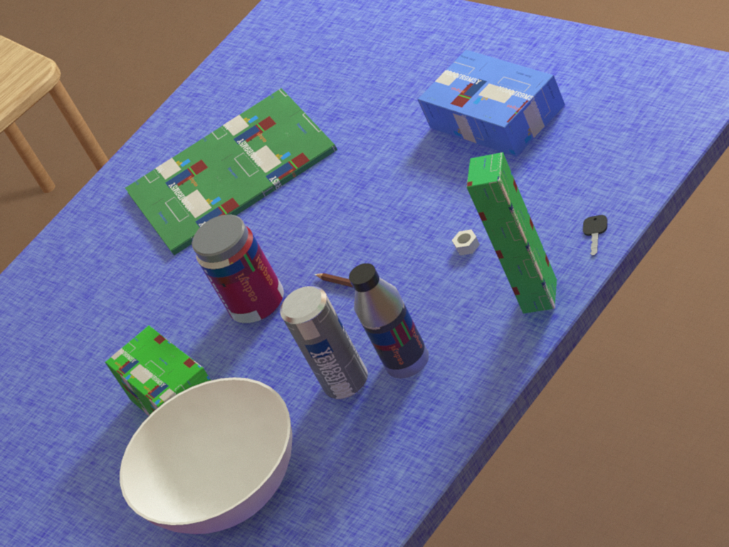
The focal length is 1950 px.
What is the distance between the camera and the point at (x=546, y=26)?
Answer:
Roughly 8.1 feet from the viewpoint.
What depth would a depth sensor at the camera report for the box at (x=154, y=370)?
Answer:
7.1 feet or so.
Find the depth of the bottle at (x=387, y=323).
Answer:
The bottle at (x=387, y=323) sits about 6.8 feet away.
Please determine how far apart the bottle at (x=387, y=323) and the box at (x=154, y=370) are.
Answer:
Around 0.9 feet, point to point.
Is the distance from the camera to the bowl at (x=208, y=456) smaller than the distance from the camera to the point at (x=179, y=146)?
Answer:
yes
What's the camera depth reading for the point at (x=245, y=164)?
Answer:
Its depth is about 8.1 feet.
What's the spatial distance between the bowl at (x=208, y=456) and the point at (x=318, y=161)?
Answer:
I get 1.5 feet.
